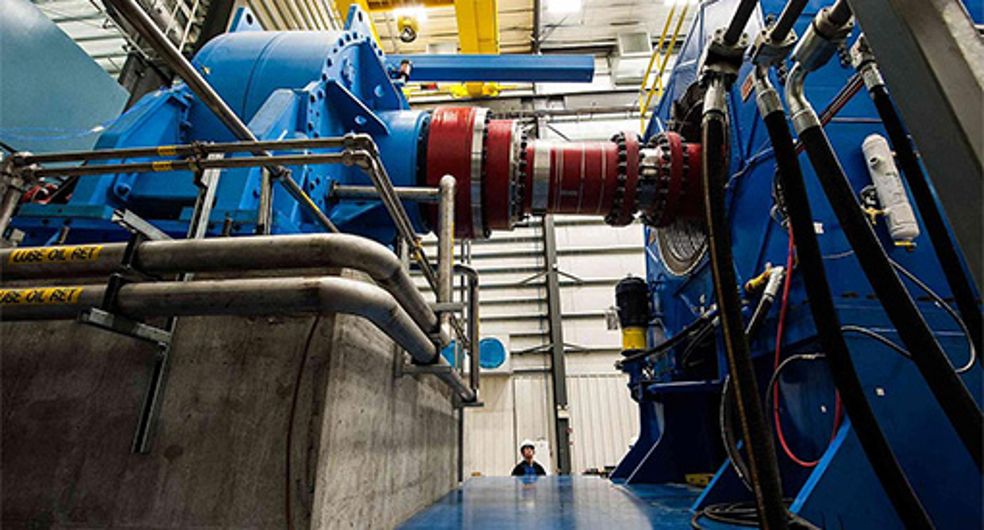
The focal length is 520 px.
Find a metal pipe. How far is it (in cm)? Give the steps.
Location: (170, 149)
Opposite edges: (12, 157), (344, 141)
Apparent span = sqrt((344 - 12)^2 + (157 - 141)^2) = 332 px
Real span: about 142.1 cm
Depth = focal length * real span / apparent span = 520 * 142.1 / 332 = 222.6 cm
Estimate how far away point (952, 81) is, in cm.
127.4
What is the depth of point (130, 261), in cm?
200.7
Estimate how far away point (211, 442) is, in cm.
203.6
